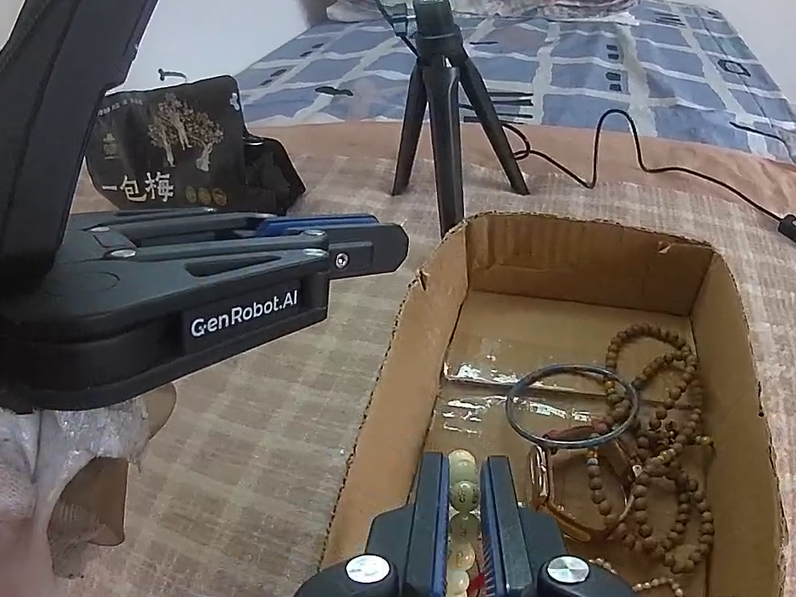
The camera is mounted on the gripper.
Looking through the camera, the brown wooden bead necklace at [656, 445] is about 25.5 cm away.
